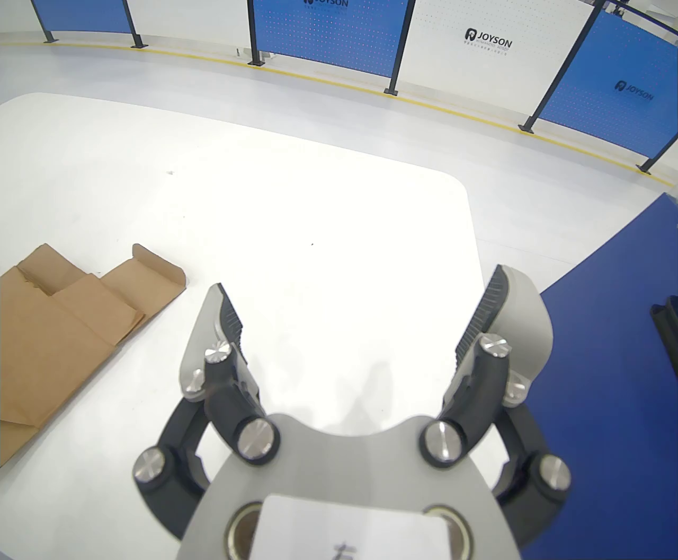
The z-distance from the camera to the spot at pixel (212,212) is 34.2 centimetres.
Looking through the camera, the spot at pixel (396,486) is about 5.1 centimetres away.
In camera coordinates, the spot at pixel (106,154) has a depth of 38.3 centimetres.
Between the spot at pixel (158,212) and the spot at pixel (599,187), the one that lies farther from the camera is the spot at pixel (599,187).
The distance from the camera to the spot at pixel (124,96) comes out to 204.9 centimetres.
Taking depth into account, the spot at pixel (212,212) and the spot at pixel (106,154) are 24.1 centimetres apart.
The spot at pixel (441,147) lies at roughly 214.4 centimetres from the camera.
